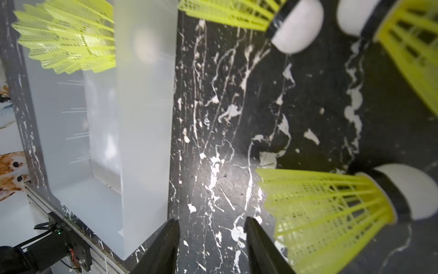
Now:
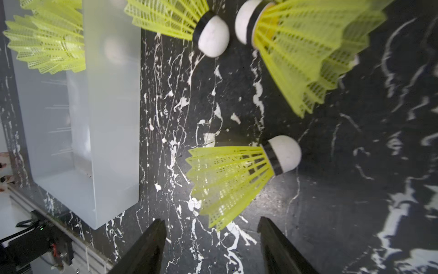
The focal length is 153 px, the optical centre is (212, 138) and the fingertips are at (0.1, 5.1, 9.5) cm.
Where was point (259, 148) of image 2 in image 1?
[364, 179]
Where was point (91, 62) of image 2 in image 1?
[123, 61]
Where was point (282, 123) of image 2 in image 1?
[393, 148]
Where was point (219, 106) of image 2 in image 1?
[287, 118]
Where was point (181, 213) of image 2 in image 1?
[221, 241]
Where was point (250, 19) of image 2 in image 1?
out of view
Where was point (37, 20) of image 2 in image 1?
[53, 8]
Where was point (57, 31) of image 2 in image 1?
[76, 21]
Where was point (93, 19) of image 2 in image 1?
[124, 7]
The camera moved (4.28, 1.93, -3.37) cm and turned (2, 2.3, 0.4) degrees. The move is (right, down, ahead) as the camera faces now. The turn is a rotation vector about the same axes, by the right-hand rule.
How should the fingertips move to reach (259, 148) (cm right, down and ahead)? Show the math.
Same point in image 1: (364, 179)
Lens distortion: small
Corrected for the turn = (364, 179) rotated by (-2, -2.3, -0.4) degrees = (354, 182)
Shift in x = 354 − 259 = 95 px
Pixels from centre = 354 − 212 = 142 px
Depth = (focal length × move right − pixels from centre × move ahead) ÷ shift = (153 × 4.28 − 142 × (-3.37)) ÷ 95 = (654.84 − (-478.54)) ÷ 95 = 1133.38 ÷ 95 = 11.9 cm
Right of the camera = (x − centre x) × depth ÷ focal length = (259 − 212) × 11.9 ÷ 153 = 3.7 cm
Down from the camera = (y − centre y) × depth ÷ focal length = (148 − 138) × 11.9 ÷ 153 = 0.8 cm
From the fingertips = (right, down, depth) − fingertips = (3.7, 0.8, 11.9) − (0.1, 5.1, 9.5) = (3.6, -4.3, 2.4) cm
Between the fingers? no
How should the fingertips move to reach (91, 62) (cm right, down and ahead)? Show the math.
Same point in image 1: (123, 61)
Lens distortion: small
Corrected for the turn = (123, 61) rotated by (-2, -2.3, -0.4) degrees = (116, 66)
Shift in x = 116 − 91 = 25 px
Pixels from centre = 116 − 212 = -96 px
Depth = (focal length × move right − pixels from centre × move ahead) ÷ shift = (153 × 4.28 − (-96) × (-3.37)) ÷ 25 = (654.84 − 323.52) ÷ 25 = 331.32 ÷ 25 = 13.3 cm
Right of the camera ≈ -10.5 cm
Down from the camera ≈ -6.2 cm
From the fingertips = (right, down, depth) − fingertips = (-10.5, -6.2, 13.3) − (0.1, 5.1, 9.5) = (-10.6, -11.3, 3.8) cm
Between the fingers? no
